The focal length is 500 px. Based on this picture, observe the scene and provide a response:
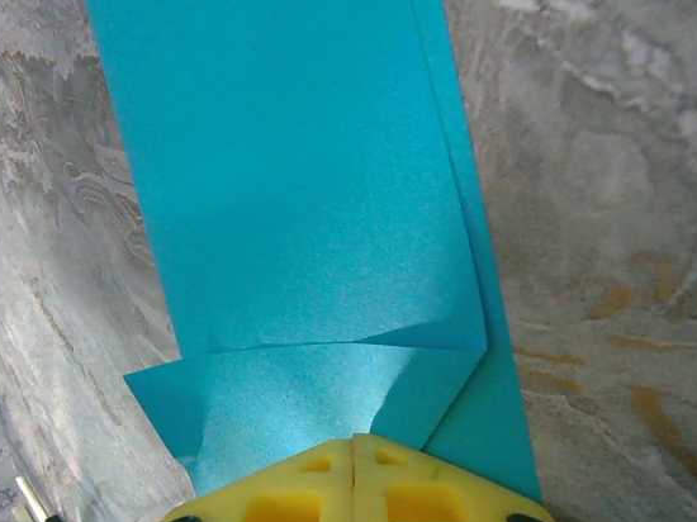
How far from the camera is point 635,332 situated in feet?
0.178

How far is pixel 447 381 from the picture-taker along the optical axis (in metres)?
0.074

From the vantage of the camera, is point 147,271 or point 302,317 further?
point 147,271

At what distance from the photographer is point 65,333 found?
24.4cm

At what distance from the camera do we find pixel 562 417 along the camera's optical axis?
0.063 m

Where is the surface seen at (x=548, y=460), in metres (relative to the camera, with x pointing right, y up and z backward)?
(0.027, -0.027, -0.066)

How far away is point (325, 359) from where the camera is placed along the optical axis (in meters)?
0.094

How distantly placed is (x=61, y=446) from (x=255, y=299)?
0.304m

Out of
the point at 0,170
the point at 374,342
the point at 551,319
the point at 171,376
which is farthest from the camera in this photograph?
the point at 0,170

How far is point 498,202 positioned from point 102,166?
0.453 ft

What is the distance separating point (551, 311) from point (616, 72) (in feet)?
0.090

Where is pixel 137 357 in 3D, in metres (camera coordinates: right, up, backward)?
(-0.075, -0.035, -0.175)

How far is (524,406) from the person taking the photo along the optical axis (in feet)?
0.218

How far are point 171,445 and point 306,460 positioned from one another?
0.089 meters

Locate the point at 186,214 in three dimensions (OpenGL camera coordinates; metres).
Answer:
(-0.040, 0.011, -0.122)

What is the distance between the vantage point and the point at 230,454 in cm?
13.0

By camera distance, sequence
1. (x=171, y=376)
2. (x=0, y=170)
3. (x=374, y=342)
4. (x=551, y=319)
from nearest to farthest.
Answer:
(x=551, y=319) → (x=374, y=342) → (x=171, y=376) → (x=0, y=170)

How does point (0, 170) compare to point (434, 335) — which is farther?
point (0, 170)

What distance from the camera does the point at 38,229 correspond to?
236mm

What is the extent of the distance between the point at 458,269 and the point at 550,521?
0.035 meters

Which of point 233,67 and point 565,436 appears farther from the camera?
point 233,67

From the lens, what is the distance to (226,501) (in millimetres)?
67

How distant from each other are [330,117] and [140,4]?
69 mm
